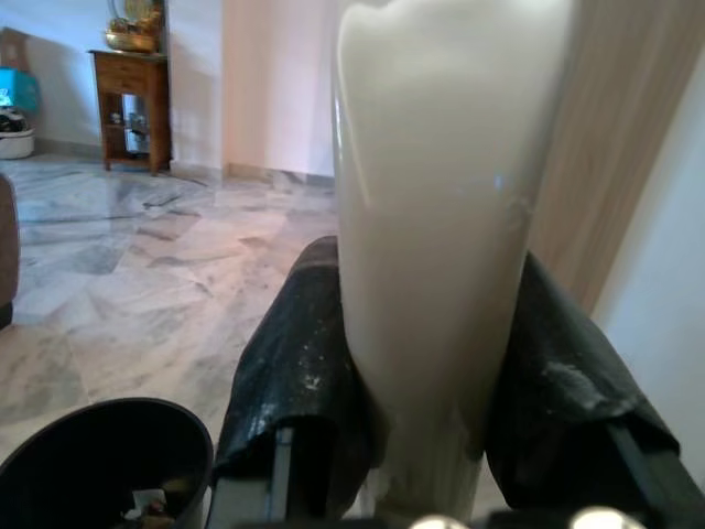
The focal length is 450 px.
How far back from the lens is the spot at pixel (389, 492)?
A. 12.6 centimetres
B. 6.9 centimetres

B. 6.9 centimetres

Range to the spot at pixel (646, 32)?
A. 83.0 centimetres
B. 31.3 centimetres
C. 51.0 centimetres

A. 83.0 centimetres

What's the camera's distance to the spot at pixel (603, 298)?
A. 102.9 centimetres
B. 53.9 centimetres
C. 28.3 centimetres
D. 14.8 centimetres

A. 102.9 centimetres

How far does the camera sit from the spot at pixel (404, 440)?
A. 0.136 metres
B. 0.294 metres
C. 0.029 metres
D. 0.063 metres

D. 0.063 metres

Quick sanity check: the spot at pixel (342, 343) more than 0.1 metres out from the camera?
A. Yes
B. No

B. No

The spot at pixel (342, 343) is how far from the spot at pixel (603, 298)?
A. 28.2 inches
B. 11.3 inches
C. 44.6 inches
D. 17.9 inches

C. 44.6 inches

